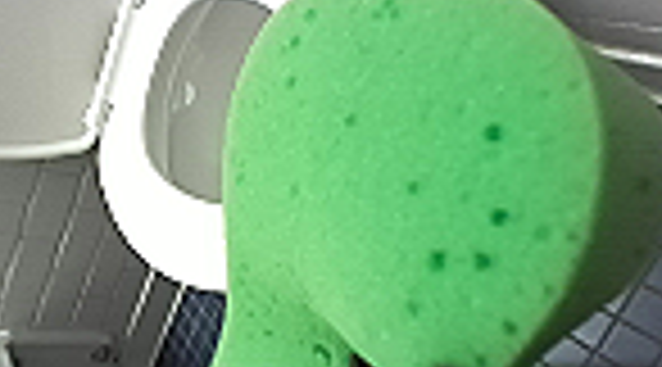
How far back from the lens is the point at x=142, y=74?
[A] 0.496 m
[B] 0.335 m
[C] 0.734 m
[A] 0.496 m
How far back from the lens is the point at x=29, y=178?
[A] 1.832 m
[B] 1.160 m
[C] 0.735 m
[C] 0.735 m
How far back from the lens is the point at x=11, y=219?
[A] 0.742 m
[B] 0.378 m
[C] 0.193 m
[A] 0.742 m
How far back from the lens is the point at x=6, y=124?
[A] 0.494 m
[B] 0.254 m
[A] 0.494 m
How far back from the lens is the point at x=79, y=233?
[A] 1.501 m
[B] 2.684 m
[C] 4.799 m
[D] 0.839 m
[D] 0.839 m
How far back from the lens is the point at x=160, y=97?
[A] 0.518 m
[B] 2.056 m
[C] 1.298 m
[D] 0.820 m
[A] 0.518 m
